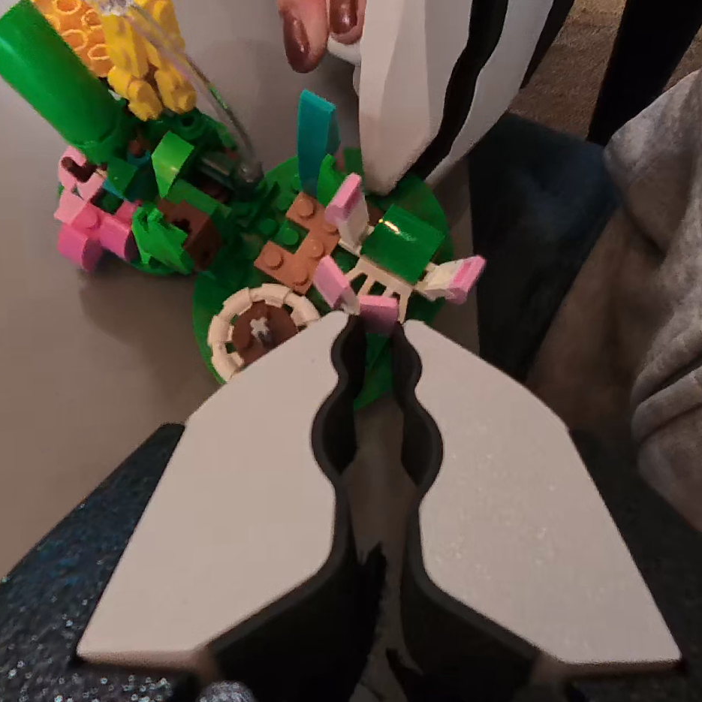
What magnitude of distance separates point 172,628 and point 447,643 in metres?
0.03

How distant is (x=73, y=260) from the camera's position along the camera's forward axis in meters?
0.17

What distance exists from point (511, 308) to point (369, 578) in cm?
22.2

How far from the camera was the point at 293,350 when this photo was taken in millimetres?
114

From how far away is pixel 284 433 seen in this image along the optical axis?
9.4 cm

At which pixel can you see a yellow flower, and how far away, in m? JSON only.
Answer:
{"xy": [125, 26], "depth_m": 0.125}

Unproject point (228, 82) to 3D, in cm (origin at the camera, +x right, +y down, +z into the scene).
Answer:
(-4.1, -9.1, 21.3)

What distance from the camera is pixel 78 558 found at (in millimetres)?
74

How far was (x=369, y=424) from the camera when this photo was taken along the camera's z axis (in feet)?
0.56

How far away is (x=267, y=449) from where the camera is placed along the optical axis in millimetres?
91

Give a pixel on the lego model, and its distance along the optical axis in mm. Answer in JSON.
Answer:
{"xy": [273, 229], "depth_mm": 160}

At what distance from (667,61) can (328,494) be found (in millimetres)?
440

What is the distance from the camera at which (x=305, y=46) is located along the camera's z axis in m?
0.17

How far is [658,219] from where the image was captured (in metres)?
0.22

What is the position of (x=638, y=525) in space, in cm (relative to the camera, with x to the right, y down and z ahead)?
(3.8, 2.3, 7.6)
